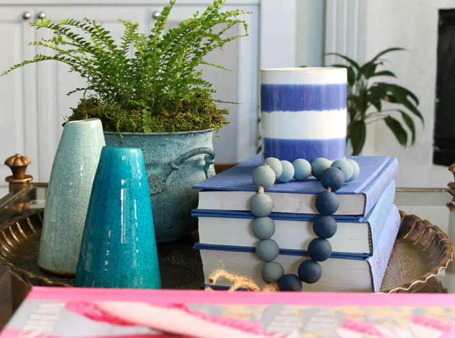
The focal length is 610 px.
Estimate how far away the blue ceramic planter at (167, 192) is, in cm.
68.8
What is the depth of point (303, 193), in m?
0.551
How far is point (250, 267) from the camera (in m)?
0.553
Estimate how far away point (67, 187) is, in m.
0.584
